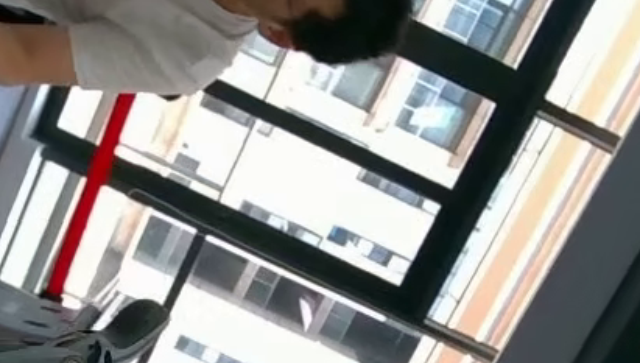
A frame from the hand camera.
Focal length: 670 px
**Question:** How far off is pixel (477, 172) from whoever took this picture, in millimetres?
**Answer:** 4026 mm, roughly.

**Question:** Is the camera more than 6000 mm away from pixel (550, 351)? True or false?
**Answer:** false

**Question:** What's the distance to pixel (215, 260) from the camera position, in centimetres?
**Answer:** Roughly 393.9 cm from the viewpoint.

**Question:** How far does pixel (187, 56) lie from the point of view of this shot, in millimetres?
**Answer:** 1039 mm from the camera.

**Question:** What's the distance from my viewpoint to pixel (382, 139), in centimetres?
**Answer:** Around 401.5 cm.

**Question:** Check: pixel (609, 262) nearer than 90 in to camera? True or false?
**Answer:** false

